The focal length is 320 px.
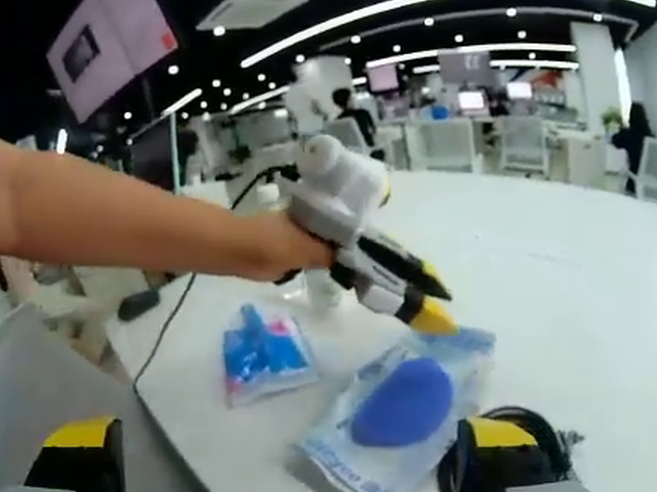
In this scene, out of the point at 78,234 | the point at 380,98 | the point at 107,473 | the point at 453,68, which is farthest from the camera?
the point at 380,98

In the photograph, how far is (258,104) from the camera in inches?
201.31

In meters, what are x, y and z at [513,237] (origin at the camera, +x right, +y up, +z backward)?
(0.371, 0.027, -0.559)

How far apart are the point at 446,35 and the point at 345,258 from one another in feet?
20.148

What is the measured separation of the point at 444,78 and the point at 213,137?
3909 millimetres

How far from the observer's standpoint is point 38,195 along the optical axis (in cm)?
15.6

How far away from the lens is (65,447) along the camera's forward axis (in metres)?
0.057

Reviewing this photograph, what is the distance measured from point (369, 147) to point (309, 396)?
118.92 inches

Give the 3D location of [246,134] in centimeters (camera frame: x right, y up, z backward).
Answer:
(-136.7, 198.9, -520.7)

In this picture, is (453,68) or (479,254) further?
(453,68)

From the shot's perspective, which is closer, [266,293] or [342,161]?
[342,161]

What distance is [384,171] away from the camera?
24.8 centimetres

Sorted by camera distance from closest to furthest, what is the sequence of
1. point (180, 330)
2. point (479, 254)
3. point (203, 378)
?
point (203, 378) < point (180, 330) < point (479, 254)

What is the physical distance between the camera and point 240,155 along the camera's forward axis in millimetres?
5296

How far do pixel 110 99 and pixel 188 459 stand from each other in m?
0.918

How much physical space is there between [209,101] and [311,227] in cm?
571.1

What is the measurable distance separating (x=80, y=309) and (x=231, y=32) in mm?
4114

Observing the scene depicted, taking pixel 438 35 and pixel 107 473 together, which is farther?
pixel 438 35

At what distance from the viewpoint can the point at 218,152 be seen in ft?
17.056

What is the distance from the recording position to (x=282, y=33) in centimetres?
414.8

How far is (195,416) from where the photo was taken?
288 mm

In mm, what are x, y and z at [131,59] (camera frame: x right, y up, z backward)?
(-464, 493, -583)

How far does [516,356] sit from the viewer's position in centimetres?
29.2
